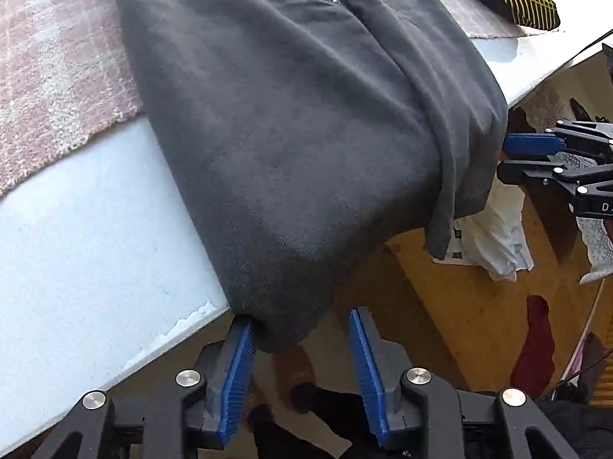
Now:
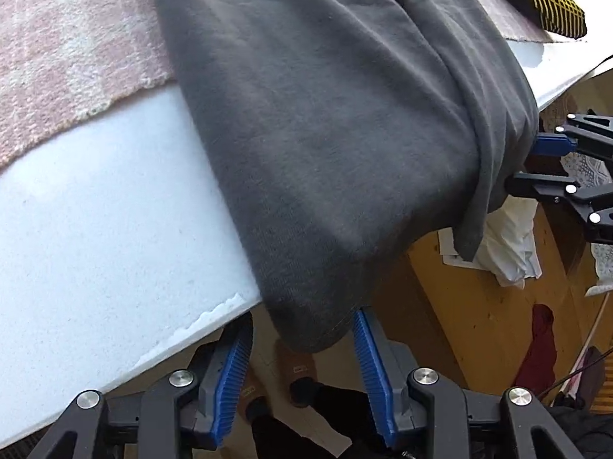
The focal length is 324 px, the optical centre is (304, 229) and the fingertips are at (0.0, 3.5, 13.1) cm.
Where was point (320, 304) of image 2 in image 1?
[283, 310]
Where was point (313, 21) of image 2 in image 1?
[270, 43]
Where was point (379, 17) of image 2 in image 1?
[336, 32]
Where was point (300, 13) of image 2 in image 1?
[258, 36]
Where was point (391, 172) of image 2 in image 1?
[348, 181]
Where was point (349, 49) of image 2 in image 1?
[305, 67]
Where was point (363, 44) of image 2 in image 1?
[318, 62]
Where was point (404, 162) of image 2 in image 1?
[361, 170]
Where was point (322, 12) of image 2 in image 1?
[278, 34]
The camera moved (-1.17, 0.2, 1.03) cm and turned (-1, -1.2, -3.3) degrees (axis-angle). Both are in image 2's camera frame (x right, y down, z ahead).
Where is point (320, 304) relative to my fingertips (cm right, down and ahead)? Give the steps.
In image 1: (283, 310)
Lens distortion: small
Corrected for the turn = (283, 310) rotated by (1, 1.2, 3.3) degrees = (285, 303)
Disparity in x = 285 − 320 = -35 px
Pixels from centre = 285 − 304 = -19 px
Depth = (focal length × move right − pixels from centre × move ahead) ÷ disparity = (324 × (-1.17) − (-19) × 1.03) ÷ (-35) = (-379.08 − (-19.57)) ÷ (-35) = -359.51 ÷ (-35) = 10.3 cm
Right of the camera = (x − centre x) × depth ÷ focal length = (320 − 304) × 10.3 ÷ 324 = 0.5 cm
Down from the camera = (y − centre y) × depth ÷ focal length = (304 − 229) × 10.3 ÷ 324 = 2.4 cm
From the fingertips = (right, down, depth) − fingertips = (0.5, 2.4, 10.3) − (0.0, 3.5, 13.1) = (0.5, -1.1, -2.8) cm
If I closed now, would that point be between the fingertips? maybe
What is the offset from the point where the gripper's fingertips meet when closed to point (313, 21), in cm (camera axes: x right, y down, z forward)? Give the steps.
In image 1: (270, 43)
Lens distortion: too large to triangulate
Depth by eye ≈ 11.4 cm
Right of the camera ≈ 0.4 cm
Down from the camera ≈ -8.6 cm
From the fingertips = (right, down, depth) − fingertips = (0.4, -8.6, 11.4) − (0.0, 3.5, 13.1) = (0.4, -12.1, -1.7) cm
If I closed now, would that point be between the fingertips? no
